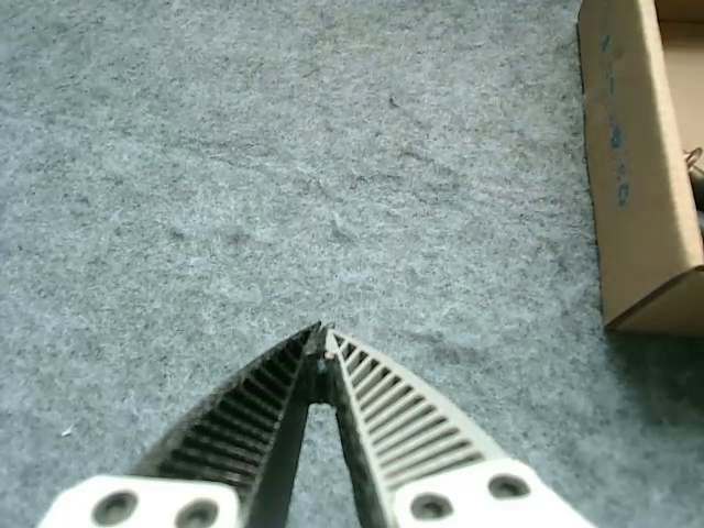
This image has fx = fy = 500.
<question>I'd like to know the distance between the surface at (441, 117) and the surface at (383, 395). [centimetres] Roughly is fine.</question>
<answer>approximately 14 cm</answer>
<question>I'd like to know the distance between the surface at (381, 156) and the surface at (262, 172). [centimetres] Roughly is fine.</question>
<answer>approximately 5 cm</answer>
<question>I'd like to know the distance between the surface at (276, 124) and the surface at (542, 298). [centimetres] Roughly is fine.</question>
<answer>approximately 13 cm</answer>
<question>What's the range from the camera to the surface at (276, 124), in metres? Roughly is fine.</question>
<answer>approximately 0.21 m</answer>
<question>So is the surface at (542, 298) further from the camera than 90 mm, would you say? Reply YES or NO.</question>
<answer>YES</answer>
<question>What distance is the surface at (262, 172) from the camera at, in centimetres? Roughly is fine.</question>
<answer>approximately 20 cm</answer>
